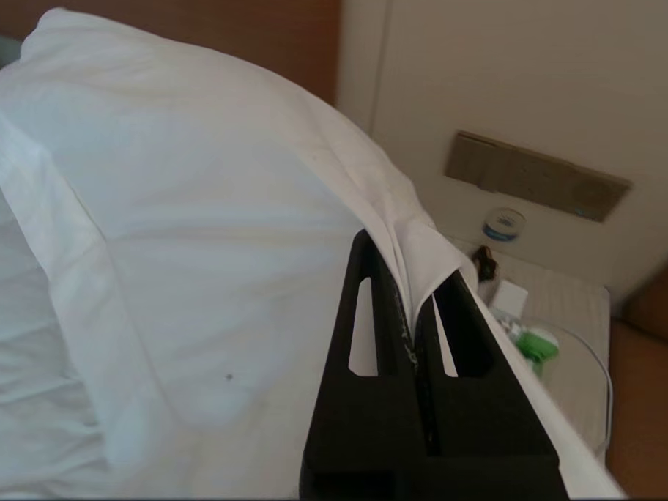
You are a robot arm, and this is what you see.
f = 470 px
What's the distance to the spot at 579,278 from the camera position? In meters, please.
about 0.862 meters
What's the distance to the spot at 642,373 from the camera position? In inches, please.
about 31.3 inches
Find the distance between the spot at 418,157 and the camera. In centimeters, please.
about 76.4 centimeters
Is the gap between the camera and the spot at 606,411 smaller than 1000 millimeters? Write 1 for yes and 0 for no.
1
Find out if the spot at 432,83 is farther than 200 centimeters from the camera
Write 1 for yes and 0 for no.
0
